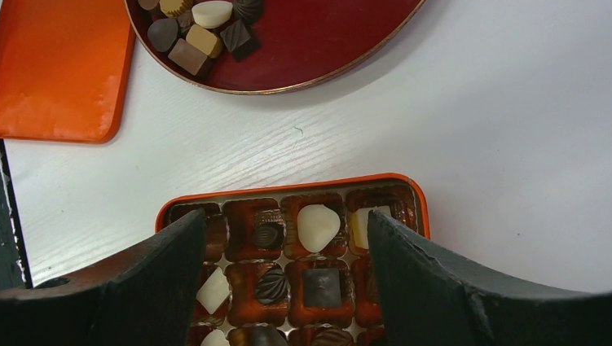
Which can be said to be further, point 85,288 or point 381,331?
point 381,331

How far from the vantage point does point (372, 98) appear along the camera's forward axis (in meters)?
0.282

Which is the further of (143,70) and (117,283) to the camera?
(143,70)

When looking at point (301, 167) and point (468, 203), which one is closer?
point (468, 203)

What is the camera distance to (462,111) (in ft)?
0.869

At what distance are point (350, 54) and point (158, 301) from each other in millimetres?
247

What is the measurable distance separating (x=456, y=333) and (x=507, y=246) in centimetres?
20.5

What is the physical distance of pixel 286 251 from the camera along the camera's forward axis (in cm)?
24.4

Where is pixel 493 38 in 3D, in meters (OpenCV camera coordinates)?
(0.139, -0.100, 0.267)

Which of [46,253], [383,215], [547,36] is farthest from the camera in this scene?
[46,253]

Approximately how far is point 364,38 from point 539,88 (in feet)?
0.430

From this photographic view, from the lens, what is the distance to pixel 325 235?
9.91 inches

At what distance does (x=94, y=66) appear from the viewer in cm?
34.9

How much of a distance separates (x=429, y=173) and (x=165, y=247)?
8.34 inches

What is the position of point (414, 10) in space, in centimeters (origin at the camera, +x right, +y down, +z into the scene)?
(7.7, -11.6, 25.5)

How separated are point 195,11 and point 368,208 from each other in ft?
0.715

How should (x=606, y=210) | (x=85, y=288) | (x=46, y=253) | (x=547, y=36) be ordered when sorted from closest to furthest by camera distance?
(x=85, y=288) < (x=606, y=210) < (x=547, y=36) < (x=46, y=253)

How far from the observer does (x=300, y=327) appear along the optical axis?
0.797ft

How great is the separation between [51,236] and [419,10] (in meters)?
0.398

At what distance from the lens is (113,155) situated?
333 mm

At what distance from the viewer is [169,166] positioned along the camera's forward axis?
31.7cm

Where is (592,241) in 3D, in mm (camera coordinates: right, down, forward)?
(184, 44, 234)

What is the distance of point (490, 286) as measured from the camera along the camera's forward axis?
71 millimetres
